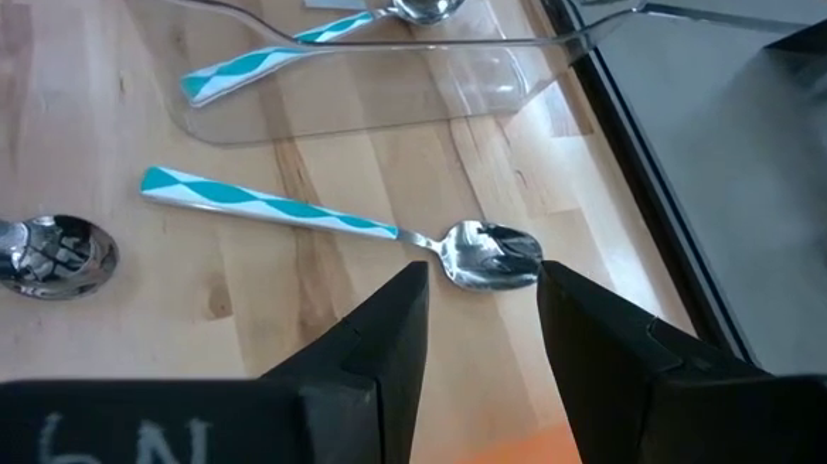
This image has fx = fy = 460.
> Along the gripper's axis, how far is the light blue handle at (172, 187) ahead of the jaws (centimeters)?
Around 10.2 cm.
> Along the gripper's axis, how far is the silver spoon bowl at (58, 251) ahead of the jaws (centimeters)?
Around 5.6 cm.
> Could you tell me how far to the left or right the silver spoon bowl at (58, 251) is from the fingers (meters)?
0.156 m left.
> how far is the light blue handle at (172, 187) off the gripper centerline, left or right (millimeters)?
137 mm left.
